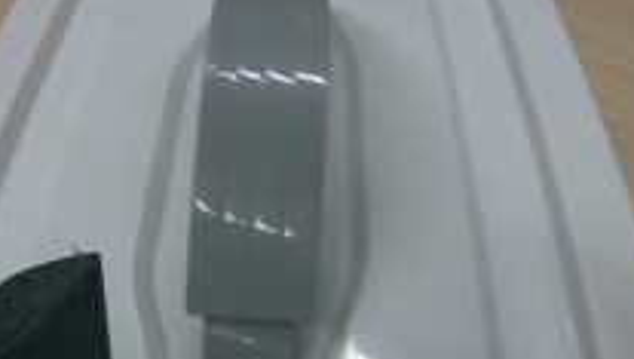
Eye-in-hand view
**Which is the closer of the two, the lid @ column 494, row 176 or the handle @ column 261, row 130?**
The handle is closest.

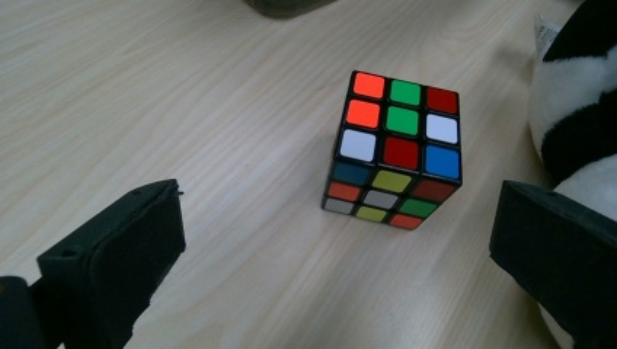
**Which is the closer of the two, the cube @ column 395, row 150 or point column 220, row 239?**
The cube @ column 395, row 150 is closest.

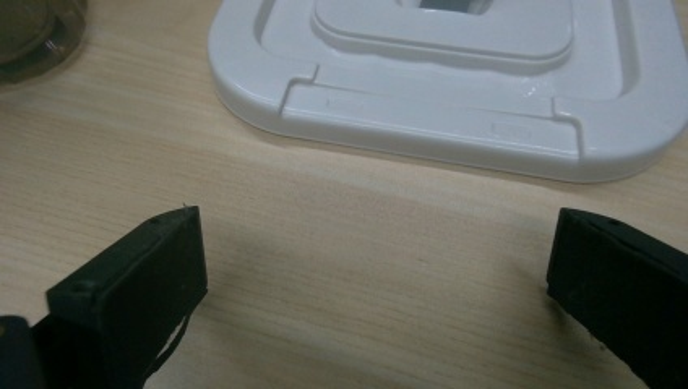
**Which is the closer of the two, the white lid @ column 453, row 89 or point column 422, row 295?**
Point column 422, row 295 is closest.

